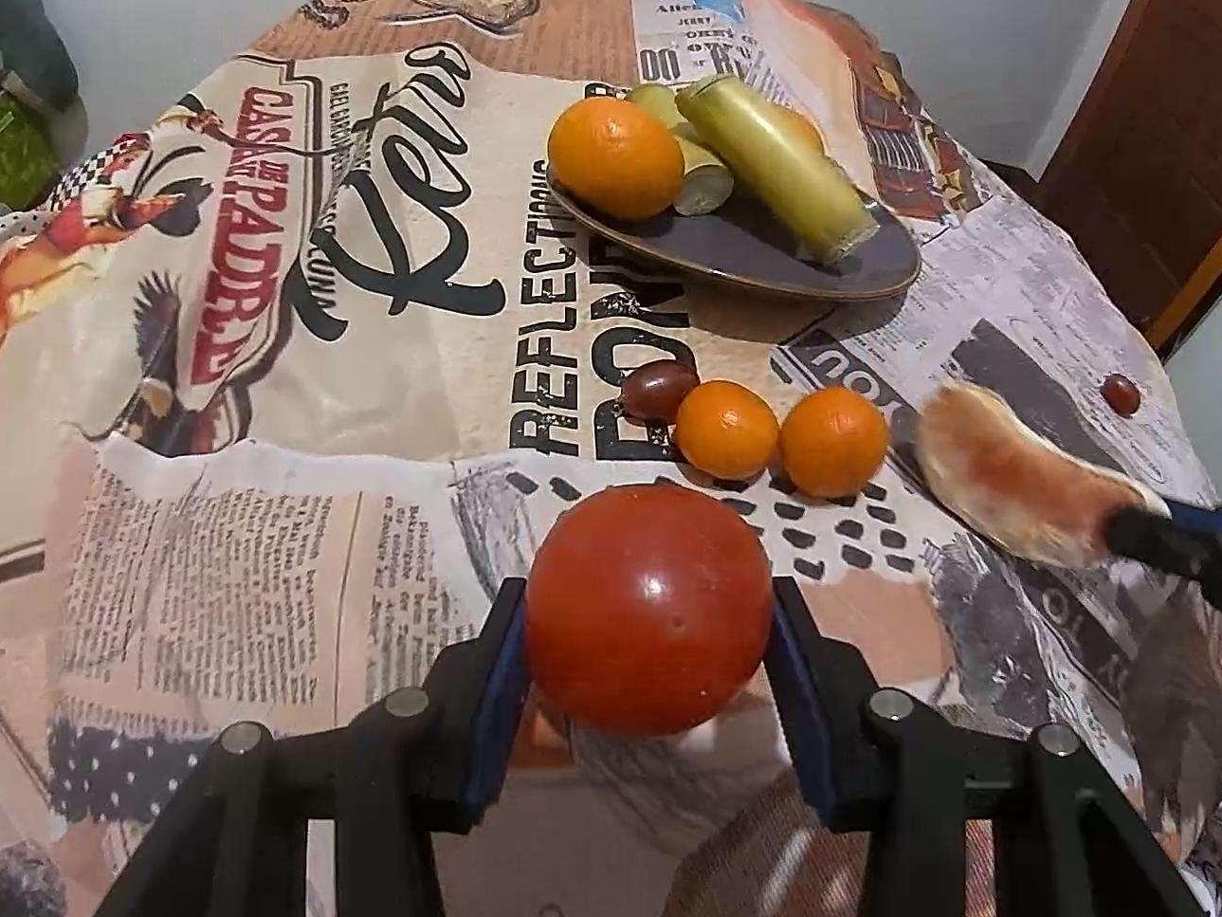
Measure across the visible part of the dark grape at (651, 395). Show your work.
Physical size ≈ 2.5 cm
Edges: (635, 423), (675, 359)
Size in the image = √((675 - 635)² + (423 - 359)²) = 75 px
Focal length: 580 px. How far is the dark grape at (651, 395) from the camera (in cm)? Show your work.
Distance from the camera = focal length × physical size / size in the image = 580 × 2.5 / 75 = 19.3 cm
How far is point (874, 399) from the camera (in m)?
0.223
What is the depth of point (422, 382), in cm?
19.4
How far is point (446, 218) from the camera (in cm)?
24.9
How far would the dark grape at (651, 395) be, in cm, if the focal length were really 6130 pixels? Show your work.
Distance from the camera = focal length × physical size / size in the image = 6130 × 2.5 / 75 = 204.3 cm
